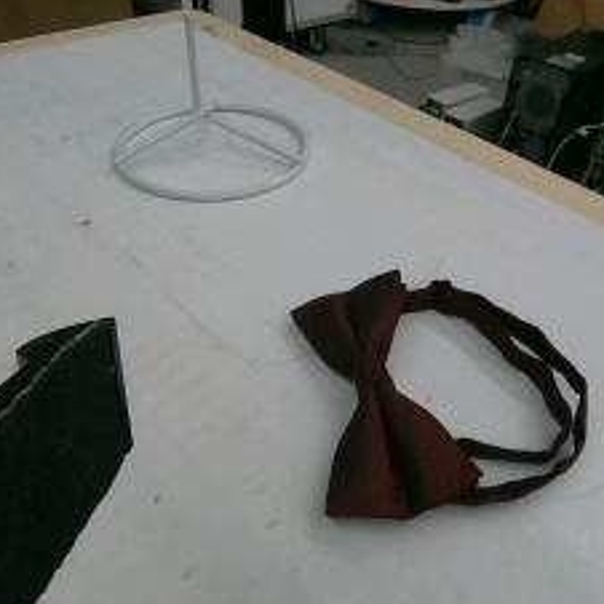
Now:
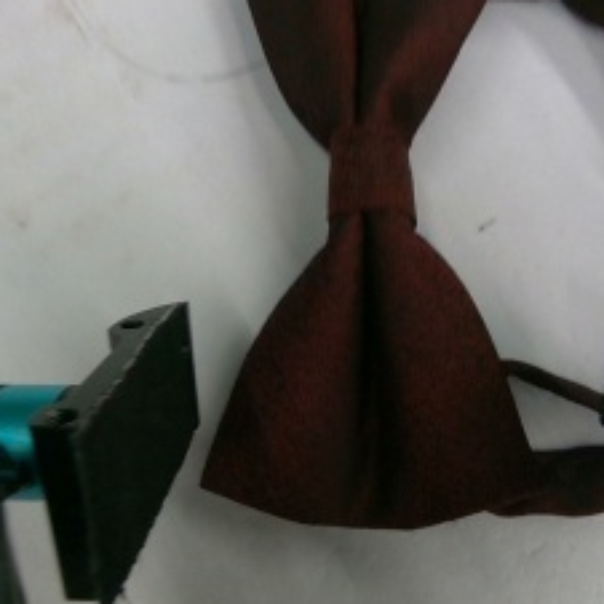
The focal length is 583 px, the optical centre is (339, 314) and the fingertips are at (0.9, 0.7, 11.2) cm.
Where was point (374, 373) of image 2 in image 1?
[396, 447]
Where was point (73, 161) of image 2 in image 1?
[231, 401]
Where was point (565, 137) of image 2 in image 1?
[455, 359]
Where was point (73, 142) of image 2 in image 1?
[230, 394]
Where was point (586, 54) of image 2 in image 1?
[454, 327]
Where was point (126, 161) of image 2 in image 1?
[256, 398]
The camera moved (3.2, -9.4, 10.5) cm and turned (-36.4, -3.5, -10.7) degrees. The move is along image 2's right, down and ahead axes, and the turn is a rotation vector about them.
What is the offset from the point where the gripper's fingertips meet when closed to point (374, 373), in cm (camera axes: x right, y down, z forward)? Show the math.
In image 1: (396, 447)
Lens distortion: small
Corrected for the turn = (396, 447) rotated by (36.4, 3.5, 10.7) degrees = (447, 75)
Parallax in y = 75 - 373 = -298 px
Pixels from centre = 75 - 314 = -239 px
Depth = (focal length · move down - pixels from centre · move ahead) / parallax = (583 · (-9.4) - (-239) · 10.5) / (-298) = (-5480.2 - (-2509.5)) / (-298) = -2970.7 / (-298) = 10.0 cm
Right of the camera = (x - centre x) · depth / focal length = (374 - 339) · 10.0 / 583 = 0.6 cm
Down from the camera = (y - centre y) · depth / focal length = (373 - 314) · 10.0 / 583 = 1.0 cm
From the fingertips = (right, down, depth) - fingertips = (0.6, 1.0, 10.0) - (0.9, 0.7, 11.2) = (-0.3, 0.3, -1.2) cm
Is that point where the fingertips would close? yes
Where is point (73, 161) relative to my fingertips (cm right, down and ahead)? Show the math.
In image 1: (231, 401)
Lens distortion: small
Corrected for the turn = (231, 401) rotated by (36.4, 3.5, 10.7) degrees = (280, -14)
Parallax in x = 280 - 73 = 207 px
Pixels from centre = 280 - 339 = -59 px
Depth = (focal length · move right - pixels from centre · move ahead) / parallax = (583 · 3.2 - (-59) · 10.5) / 207 = (1865.6 - (-619.5)) / 207 = 2485.1 / 207 = 12.0 cm
Right of the camera = (x - centre x) · depth / focal length = (73 - 339) · 12.0 / 583 = -5.5 cm
Down from the camera = (y - centre y) · depth / focal length = (161 - 314) · 12.0 / 583 = -3.1 cm
From the fingertips = (right, down, depth) - fingertips = (-5.5, -3.1, 12.0) - (0.9, 0.7, 11.2) = (-6.4, -3.8, 0.8) cm
Is that point where the fingertips would close? no
